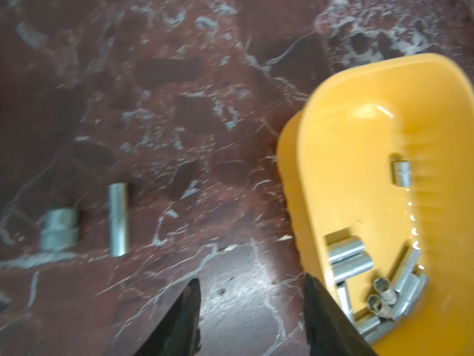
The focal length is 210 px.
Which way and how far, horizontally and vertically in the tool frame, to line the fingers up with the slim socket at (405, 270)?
right 6.1 inches, then down 3.8 inches
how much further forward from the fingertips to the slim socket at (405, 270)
3.4 inches
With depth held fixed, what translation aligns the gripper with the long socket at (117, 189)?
left 3.7 inches, then up 0.4 inches
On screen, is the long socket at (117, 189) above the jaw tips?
yes
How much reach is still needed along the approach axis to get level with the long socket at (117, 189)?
2.4 inches
